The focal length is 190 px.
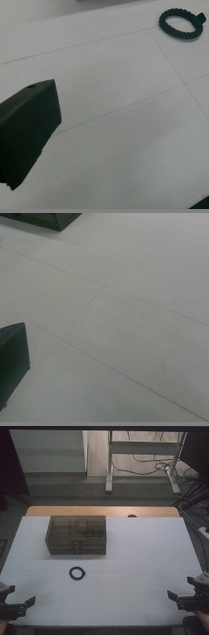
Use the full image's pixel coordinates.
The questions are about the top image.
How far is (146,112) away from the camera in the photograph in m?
0.185

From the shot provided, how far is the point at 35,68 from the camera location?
206mm

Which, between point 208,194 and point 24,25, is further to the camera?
point 24,25

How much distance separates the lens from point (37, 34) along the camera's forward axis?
0.749 ft

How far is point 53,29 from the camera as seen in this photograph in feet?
0.763

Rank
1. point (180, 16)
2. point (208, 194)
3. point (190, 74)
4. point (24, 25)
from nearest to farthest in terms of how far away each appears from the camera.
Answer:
point (208, 194) < point (190, 74) < point (24, 25) < point (180, 16)

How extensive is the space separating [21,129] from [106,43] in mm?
178

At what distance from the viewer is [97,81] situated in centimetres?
20.1

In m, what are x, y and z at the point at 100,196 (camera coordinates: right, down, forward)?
(-0.003, 0.072, 0.150)

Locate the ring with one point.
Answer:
(180, 23)

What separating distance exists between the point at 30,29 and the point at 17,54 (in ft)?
0.129

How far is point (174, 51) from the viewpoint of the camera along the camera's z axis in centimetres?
22.4

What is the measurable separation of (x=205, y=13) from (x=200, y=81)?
0.129 meters

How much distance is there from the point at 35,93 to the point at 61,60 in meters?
0.139

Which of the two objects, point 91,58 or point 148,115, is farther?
point 91,58

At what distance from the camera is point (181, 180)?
0.157m

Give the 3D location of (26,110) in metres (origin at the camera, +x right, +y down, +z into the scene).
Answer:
(-0.029, 0.002, 0.075)

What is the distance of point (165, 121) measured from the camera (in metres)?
0.182
